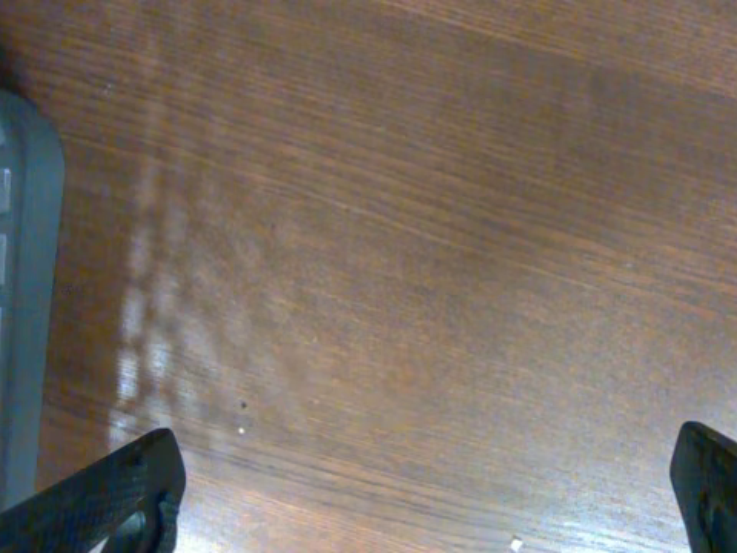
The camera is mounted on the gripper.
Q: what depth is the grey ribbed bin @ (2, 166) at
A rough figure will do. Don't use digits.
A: Twenty-three centimetres
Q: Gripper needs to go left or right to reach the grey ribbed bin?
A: Left
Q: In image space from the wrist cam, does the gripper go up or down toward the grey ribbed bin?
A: Up
